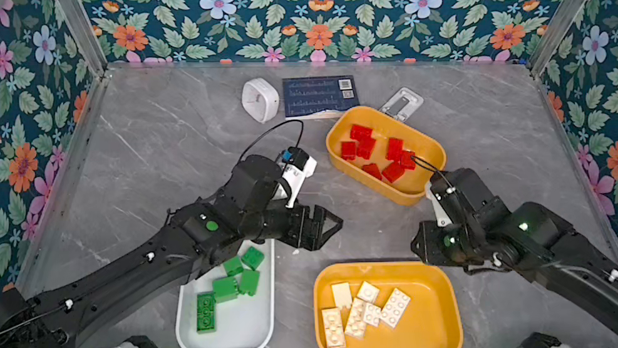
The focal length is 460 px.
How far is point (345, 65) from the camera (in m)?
1.239
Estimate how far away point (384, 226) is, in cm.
94.1
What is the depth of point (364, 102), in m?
1.142
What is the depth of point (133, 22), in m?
1.154
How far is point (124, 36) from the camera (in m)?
1.186
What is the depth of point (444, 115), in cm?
112.1
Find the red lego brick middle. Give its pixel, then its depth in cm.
(394, 146), 103.5 cm
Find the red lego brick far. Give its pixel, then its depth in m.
(362, 135), 1.052 m
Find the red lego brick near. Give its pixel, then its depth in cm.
(391, 171), 100.9 cm
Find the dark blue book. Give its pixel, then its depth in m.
(303, 98), 1.139 m
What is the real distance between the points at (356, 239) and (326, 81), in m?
0.420
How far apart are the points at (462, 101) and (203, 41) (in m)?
0.678
